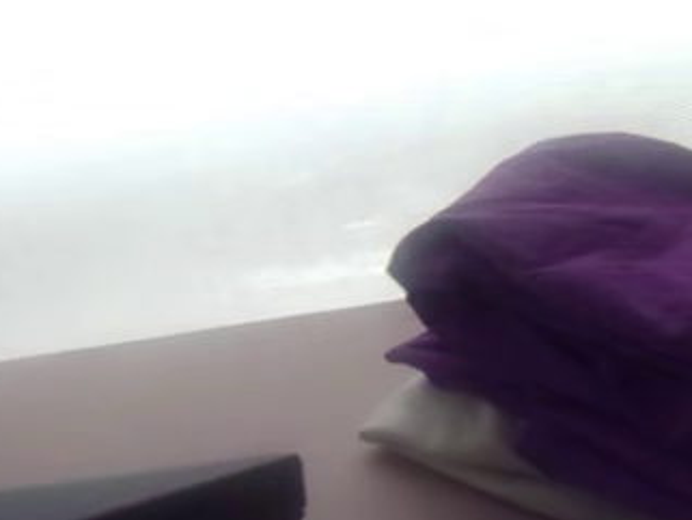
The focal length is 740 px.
Query: For the log: distance between point (406, 417) and point (637, 365)? I need it in cm. Just the number.
Result: 15
Query: Point (682, 24) or point (292, 255): which one is farther away from the camera?
Result: point (292, 255)
Query: Find which of point (406, 417) and point (548, 212) lies farther from the camera.
Result: point (406, 417)
Query: In this picture, how far from the camera is point (637, 365)? I need it in cm. Just the number.
Result: 23
Query: Need to know the nearer one: point (346, 350) or point (320, 42).
Result: point (346, 350)
